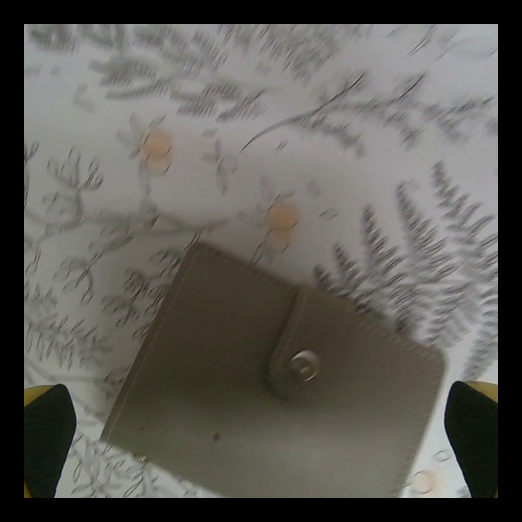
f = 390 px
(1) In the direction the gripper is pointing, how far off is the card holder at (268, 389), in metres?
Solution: 0.029 meters.
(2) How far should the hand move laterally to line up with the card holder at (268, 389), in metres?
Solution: 0.004 meters right.
